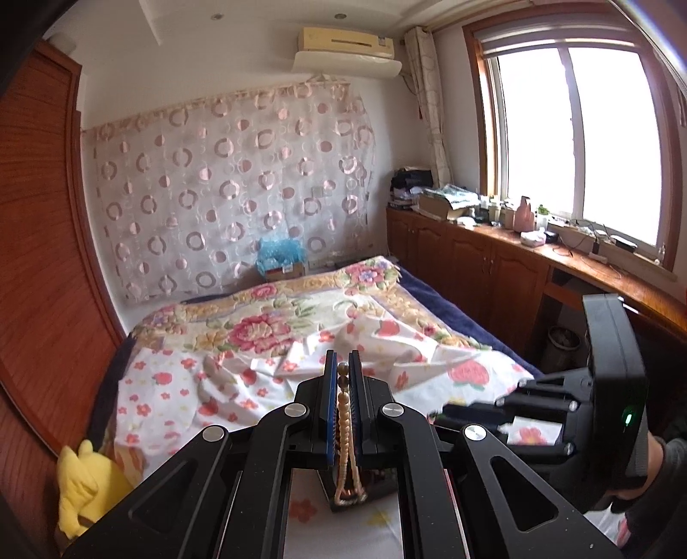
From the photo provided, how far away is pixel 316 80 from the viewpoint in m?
1.586

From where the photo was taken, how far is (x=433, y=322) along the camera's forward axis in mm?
1043

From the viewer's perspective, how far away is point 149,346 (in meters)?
0.894

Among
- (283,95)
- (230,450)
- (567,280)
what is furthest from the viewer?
(283,95)

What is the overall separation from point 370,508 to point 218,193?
6.552ft

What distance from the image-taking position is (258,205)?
6.135 ft

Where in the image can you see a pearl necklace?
[344, 433]

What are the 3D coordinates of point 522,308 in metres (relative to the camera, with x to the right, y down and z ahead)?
(0.999, 0.093, 1.229)

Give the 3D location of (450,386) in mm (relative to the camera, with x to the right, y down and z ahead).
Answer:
(185, 162, 411)

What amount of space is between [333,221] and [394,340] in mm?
1499

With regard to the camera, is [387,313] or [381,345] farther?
[387,313]

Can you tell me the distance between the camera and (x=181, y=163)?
1.478 meters

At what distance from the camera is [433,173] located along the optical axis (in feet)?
6.448

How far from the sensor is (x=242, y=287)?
2.048m

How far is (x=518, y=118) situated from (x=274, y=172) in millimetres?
1906

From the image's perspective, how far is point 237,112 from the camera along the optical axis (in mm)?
1487

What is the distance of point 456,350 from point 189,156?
198.9 cm

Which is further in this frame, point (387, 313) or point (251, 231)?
point (251, 231)

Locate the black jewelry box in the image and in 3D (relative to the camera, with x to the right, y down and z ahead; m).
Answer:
[387, 480], at (0.048, 0.202, 0.230)
